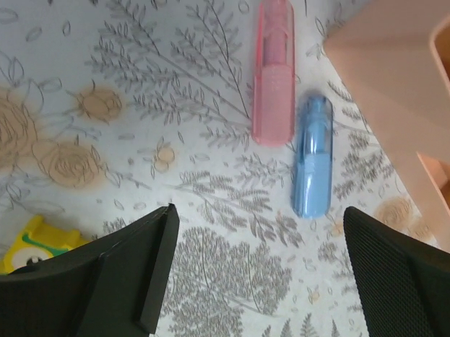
1. If pixel rows were numbered from the bottom of the photo upward, which of the yellow owl eraser or the blue highlighter @ (314, 143) would sit on a higher-numbered row?
the blue highlighter
2. Would pushing the blue highlighter @ (314, 143) to the left, as seen from the camera, move it toward the yellow owl eraser?
yes
3. Would moving the yellow owl eraser rightward in the camera view bring it horizontally closer to the blue highlighter @ (314, 143)?
yes
